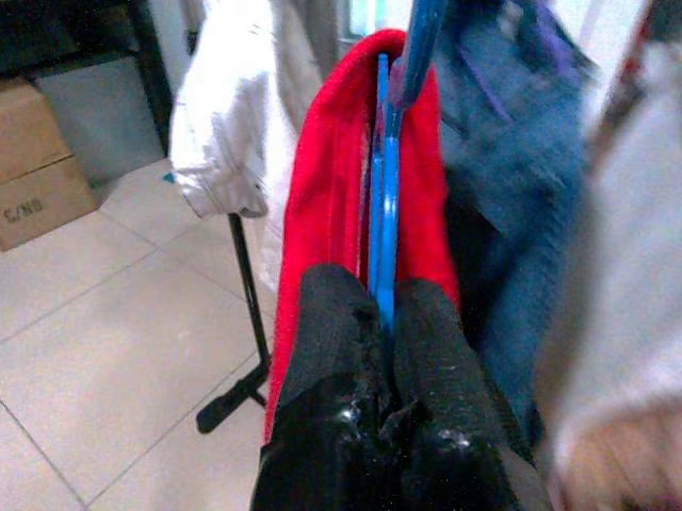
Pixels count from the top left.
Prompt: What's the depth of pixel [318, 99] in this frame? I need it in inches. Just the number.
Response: 5.2

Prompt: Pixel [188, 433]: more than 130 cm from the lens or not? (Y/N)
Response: N

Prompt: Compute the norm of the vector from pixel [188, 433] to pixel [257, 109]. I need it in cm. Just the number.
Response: 74.6

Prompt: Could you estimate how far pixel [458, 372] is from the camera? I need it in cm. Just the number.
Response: 6.5

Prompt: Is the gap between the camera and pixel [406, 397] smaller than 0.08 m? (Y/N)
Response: Y

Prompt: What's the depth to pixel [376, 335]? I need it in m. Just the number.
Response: 0.069

